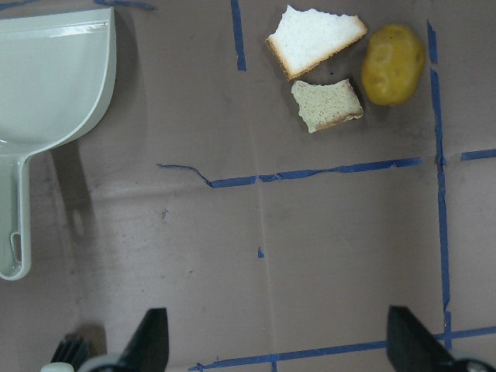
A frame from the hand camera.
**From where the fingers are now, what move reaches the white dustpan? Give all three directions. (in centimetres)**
left by 24.4 cm / up by 18.0 cm / forward by 29.3 cm

